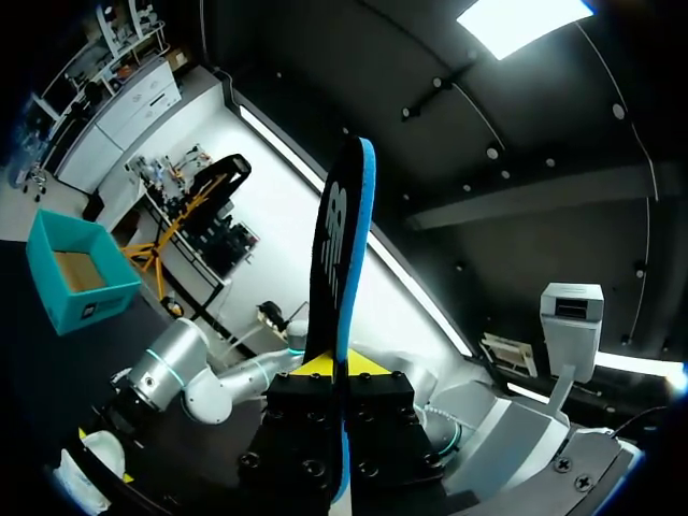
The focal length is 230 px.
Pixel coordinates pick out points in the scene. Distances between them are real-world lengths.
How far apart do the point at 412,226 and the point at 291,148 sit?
6.569 feet

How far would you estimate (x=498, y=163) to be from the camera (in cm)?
163.0

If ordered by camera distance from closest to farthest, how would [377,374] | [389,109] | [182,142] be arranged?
[377,374], [389,109], [182,142]

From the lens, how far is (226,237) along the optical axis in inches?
97.02

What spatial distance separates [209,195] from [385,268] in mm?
2712

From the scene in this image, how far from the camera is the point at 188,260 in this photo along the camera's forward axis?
259.9cm

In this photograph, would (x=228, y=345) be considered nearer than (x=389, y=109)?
No

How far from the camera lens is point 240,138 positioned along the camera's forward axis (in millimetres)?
2881

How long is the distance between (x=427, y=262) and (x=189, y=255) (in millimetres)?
3503

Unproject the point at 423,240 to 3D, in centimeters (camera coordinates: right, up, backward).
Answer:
(125.0, 36.2, -336.5)

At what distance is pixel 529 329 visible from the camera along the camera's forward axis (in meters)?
2.696

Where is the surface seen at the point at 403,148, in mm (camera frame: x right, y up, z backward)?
(752, 1408, -2470)

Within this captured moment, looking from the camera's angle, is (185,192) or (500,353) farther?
(500,353)

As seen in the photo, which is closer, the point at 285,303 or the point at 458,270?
the point at 285,303

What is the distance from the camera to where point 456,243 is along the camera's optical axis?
3.097 meters

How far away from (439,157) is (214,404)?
2695mm

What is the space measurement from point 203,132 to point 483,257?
15.190 feet

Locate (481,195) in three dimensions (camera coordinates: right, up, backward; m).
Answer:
(1.311, 0.648, -1.794)

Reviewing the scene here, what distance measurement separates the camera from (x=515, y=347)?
2356mm

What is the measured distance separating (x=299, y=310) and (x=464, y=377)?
402.7 centimetres

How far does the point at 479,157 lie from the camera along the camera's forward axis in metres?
1.758

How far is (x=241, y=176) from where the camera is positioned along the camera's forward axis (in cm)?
218.1

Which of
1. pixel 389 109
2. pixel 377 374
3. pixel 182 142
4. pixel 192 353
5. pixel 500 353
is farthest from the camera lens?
pixel 500 353
